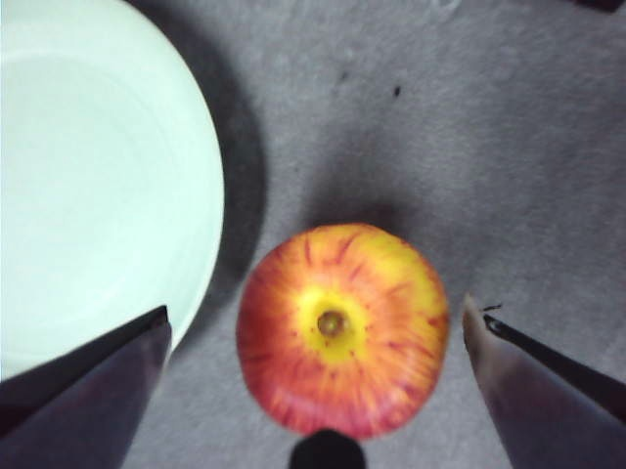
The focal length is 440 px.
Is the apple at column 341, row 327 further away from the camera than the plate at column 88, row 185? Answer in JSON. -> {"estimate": false}
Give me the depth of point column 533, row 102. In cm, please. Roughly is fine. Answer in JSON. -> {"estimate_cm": 19}
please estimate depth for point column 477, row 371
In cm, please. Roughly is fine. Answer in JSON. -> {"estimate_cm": 13}
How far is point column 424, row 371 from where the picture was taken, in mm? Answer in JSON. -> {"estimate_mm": 129}
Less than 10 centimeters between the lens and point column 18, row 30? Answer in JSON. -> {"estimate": false}
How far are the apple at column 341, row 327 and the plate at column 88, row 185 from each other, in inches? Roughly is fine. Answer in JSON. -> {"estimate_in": 6}
